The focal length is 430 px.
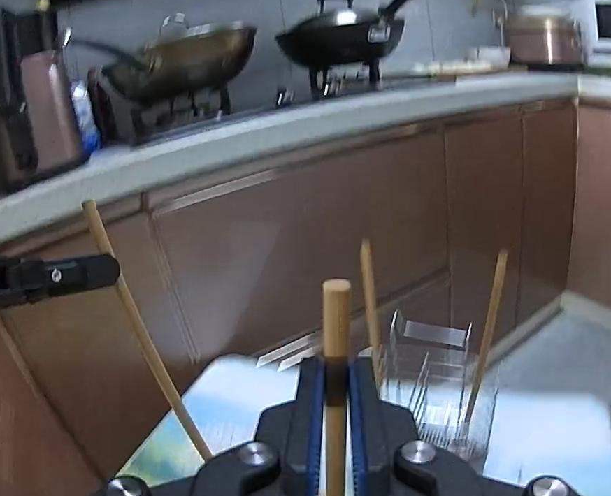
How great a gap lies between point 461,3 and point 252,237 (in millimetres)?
1363

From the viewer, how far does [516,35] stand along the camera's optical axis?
4.360 feet

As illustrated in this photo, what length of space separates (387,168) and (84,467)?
75.0 centimetres

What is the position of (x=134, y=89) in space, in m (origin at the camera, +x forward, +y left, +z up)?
(0.721, 0.323, 0.295)

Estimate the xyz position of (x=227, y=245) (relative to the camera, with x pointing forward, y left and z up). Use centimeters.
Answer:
(63.1, 11.6, 0.4)

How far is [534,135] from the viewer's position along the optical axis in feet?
3.06

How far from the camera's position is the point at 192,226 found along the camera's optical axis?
1.956 feet

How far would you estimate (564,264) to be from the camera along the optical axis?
120.3cm

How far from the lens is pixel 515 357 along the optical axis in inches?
45.38

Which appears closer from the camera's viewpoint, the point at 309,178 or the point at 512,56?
the point at 309,178

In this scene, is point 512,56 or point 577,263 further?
point 512,56

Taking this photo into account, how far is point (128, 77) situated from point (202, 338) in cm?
48.0

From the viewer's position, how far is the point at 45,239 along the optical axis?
49.5cm

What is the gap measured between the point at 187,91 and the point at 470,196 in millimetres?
617

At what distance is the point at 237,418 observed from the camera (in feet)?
1.78

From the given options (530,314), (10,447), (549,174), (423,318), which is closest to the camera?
(10,447)

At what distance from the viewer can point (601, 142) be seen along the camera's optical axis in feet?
3.21
